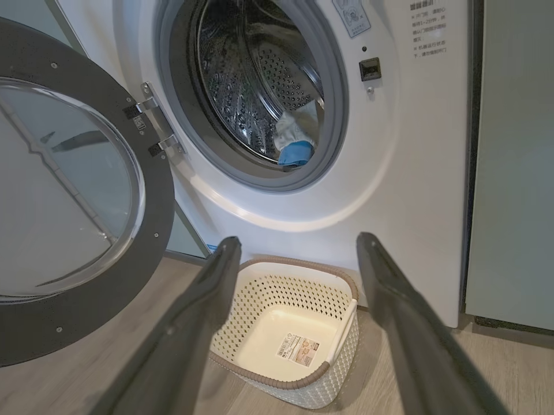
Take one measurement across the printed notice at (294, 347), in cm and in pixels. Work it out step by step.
Real size ~ 7.2 cm
Edges: (282, 343), (314, 355)
Size in the image = sqrt((314 - 282)**2 + (355 - 343)**2) = 34 px
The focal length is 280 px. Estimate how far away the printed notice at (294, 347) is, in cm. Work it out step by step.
Depth = focal length * real size / size in the image = 280 * 7.2 / 34 = 59.3 cm
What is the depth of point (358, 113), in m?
0.342
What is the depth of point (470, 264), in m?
0.386
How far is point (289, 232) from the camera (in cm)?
53.6
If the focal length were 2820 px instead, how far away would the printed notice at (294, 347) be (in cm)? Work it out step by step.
Depth = focal length * real size / size in the image = 2820 * 7.2 / 34 = 597.2 cm
